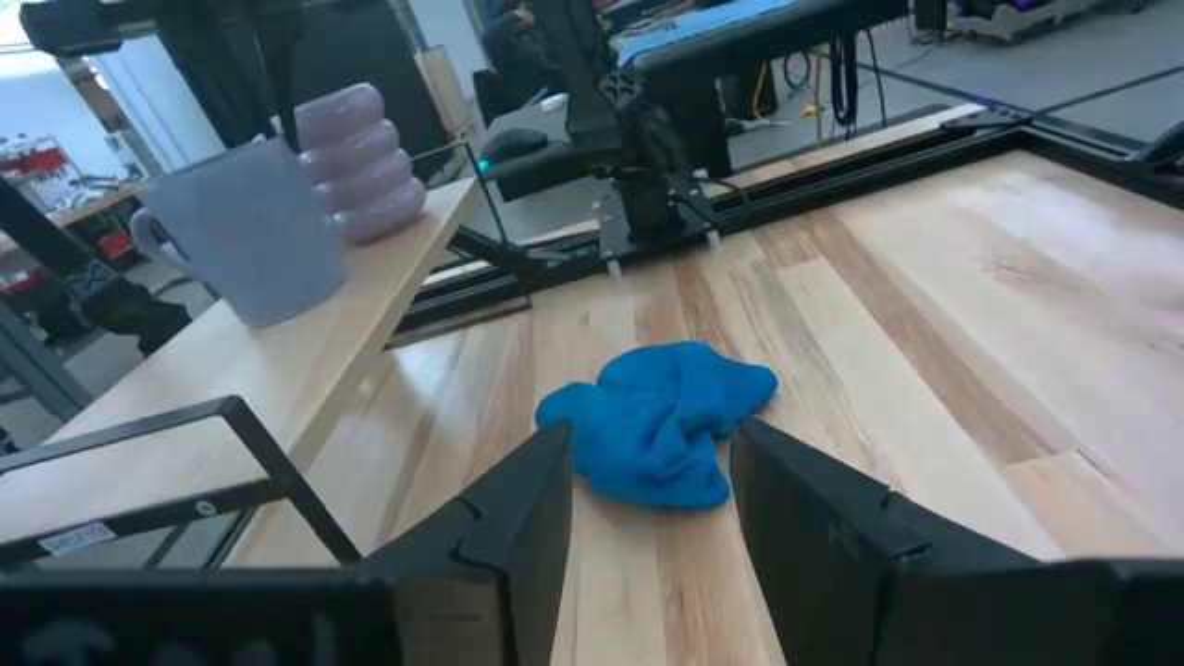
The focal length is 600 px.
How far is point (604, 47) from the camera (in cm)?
54.4
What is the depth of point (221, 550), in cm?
44.5
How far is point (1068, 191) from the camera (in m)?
0.494
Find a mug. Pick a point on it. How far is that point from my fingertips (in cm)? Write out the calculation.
Where the fingertips would meet: at (652, 437), depth: about 10.9 cm
Mug: at (235, 206), depth: about 33.7 cm
Ahead = object depth - fingertip depth = 33.7 - 10.9 = 22.8 cm
Right of the fingertips: about -21.3 cm
Down from the fingertips: about -9.2 cm
Straight-line distance = sqrt(ahead^2 + right^2 + down^2) = sqrt(22.8^2 + (-21.3)^2 + (-9.2)^2) = 32.5 cm
